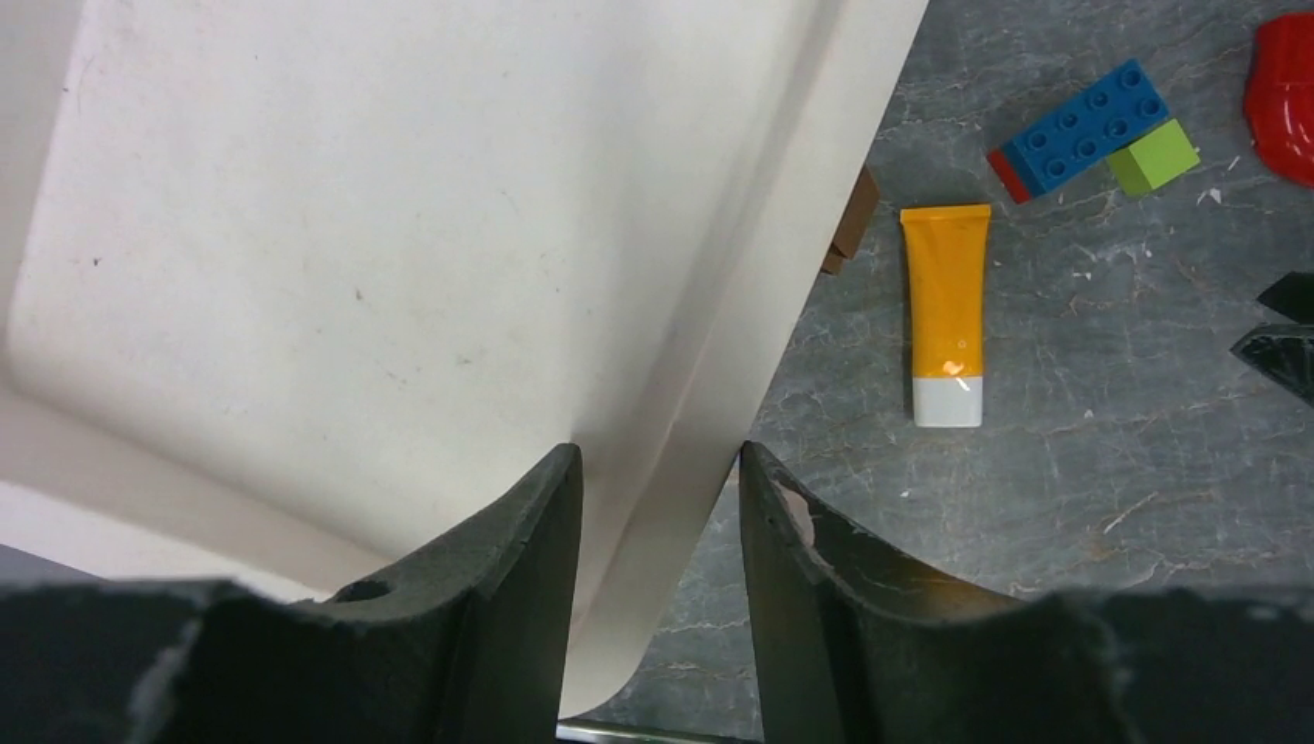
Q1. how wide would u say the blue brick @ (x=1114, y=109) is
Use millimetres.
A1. It's about 31 millimetres across.

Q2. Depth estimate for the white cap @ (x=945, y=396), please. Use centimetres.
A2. The camera is 35.3 centimetres from the white cap @ (x=945, y=396).

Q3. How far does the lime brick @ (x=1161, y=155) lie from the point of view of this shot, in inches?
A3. The depth is 12.7 inches.

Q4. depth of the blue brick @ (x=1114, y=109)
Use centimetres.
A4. Somewhere near 31.2 centimetres.

